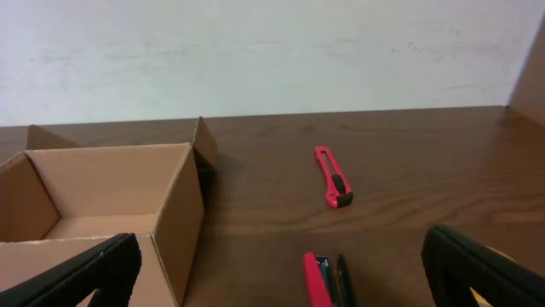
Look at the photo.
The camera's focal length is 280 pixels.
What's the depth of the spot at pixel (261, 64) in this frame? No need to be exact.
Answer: 56 cm.
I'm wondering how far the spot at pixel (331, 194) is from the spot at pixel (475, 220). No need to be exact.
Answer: 17 cm.
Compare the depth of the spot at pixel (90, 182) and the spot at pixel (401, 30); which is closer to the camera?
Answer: The spot at pixel (90, 182).
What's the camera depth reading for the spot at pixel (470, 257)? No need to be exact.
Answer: 7 cm.
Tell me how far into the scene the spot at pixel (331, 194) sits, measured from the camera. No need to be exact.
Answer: 37 cm.
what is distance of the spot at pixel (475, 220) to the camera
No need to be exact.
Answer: 33 cm.
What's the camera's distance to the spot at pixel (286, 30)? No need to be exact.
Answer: 53 cm.
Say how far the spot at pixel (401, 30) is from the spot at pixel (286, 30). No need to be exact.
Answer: 23 cm.
